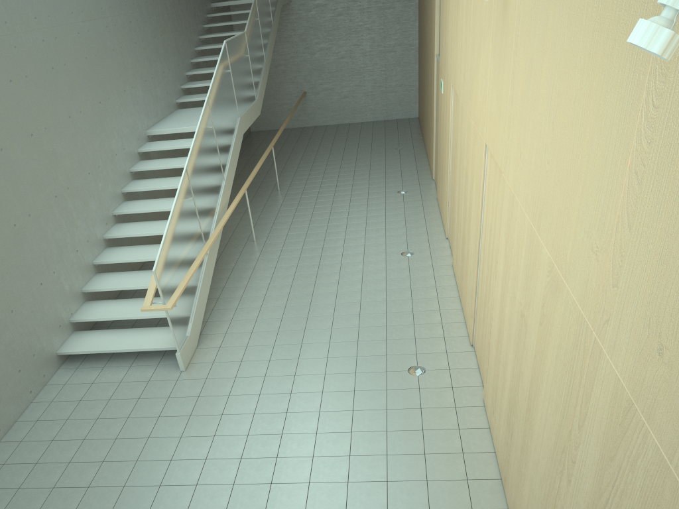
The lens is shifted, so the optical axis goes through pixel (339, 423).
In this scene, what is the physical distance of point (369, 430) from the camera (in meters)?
5.15

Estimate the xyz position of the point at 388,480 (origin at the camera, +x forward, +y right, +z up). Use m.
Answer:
(4.62, 0.41, -0.47)

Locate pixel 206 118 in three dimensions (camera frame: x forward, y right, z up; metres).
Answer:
(7.28, -1.72, 3.94)

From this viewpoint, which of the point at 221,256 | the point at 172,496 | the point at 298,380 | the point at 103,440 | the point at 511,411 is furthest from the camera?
the point at 221,256

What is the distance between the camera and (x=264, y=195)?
11.1m

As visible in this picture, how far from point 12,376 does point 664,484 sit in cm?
593

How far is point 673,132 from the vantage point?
63.7 inches

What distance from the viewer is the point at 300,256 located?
8.51m

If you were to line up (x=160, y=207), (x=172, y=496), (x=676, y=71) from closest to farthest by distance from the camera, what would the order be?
(x=676, y=71)
(x=172, y=496)
(x=160, y=207)

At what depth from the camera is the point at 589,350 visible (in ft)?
7.80

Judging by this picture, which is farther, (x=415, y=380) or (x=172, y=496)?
(x=415, y=380)

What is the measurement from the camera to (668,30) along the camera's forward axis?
131 cm

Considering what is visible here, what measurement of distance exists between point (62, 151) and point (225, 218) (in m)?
2.02

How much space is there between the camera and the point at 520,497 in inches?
151

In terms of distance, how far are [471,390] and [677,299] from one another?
3872 millimetres

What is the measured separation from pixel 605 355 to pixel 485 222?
3335 mm

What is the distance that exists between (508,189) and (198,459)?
10.9 ft

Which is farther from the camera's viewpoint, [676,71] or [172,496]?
[172,496]

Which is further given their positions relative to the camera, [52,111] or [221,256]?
[221,256]

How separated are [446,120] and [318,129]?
8.53 metres

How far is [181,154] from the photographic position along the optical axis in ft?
34.6

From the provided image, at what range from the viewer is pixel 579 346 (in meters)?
2.51

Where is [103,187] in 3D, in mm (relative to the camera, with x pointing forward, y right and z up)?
(7651, -3210, 3195)
